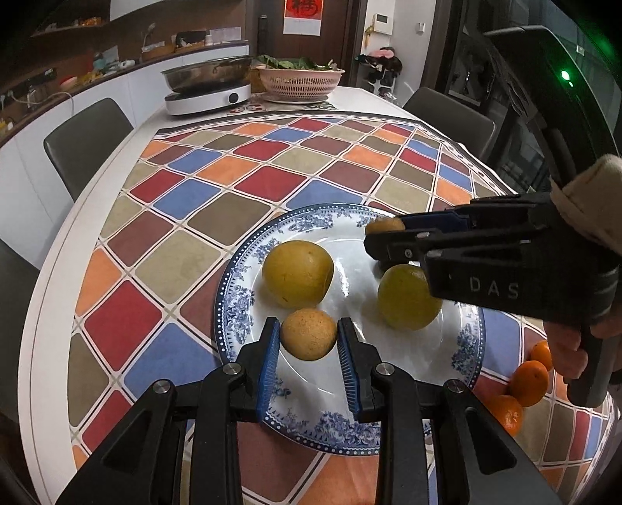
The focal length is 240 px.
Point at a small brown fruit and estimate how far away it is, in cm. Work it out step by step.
Position in the image: (309, 338)
Edges: (280, 334), (336, 334)
Span in pixels = 336 - 280 = 56 px
Real span ≈ 2.6 cm
Distance from the camera = focal length * real span / span in pixels = 240 * 2.6 / 56 = 11.1 cm
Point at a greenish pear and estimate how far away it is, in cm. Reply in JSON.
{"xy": [406, 297], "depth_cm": 14.2}
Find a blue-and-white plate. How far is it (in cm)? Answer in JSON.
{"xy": [233, 307], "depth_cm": 16.1}
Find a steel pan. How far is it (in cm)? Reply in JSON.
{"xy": [206, 75], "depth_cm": 39.9}
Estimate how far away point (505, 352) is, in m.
0.155
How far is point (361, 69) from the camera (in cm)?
156.5
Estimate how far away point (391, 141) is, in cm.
41.2
